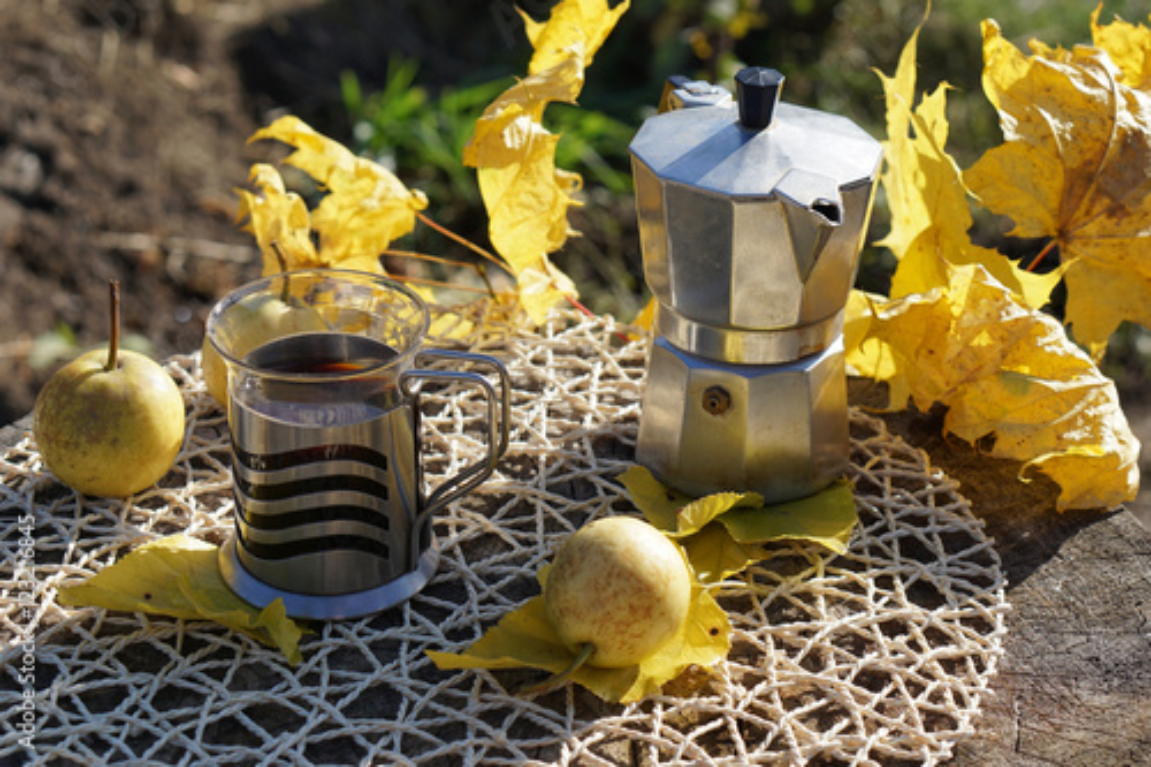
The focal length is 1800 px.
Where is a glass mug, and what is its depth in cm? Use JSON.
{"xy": [337, 441], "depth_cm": 59.3}
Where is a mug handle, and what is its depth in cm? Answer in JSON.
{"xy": [493, 427], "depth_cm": 61.0}
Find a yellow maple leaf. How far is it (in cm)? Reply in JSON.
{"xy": [933, 194], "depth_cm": 69.8}
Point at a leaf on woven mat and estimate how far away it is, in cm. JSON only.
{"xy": [604, 682], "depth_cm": 59.1}
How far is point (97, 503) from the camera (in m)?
0.678
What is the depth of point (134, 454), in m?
0.665
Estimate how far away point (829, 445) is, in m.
0.675
